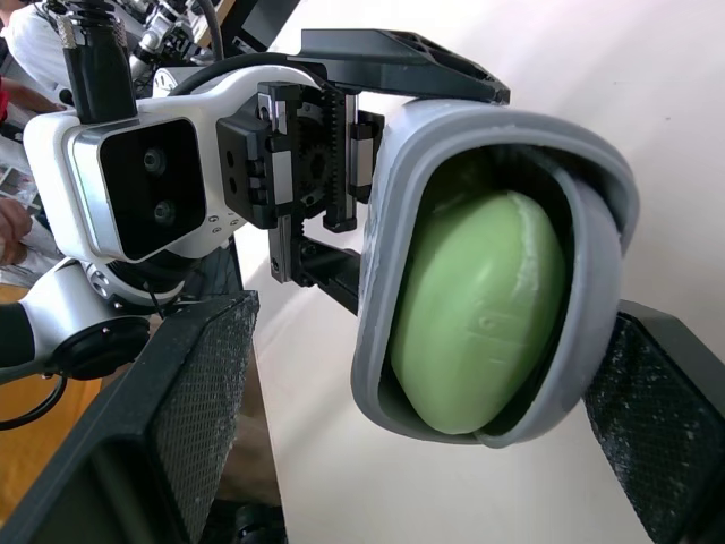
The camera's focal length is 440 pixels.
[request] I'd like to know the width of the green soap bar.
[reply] 2.4 cm
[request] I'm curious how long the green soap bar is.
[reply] 4.1 cm
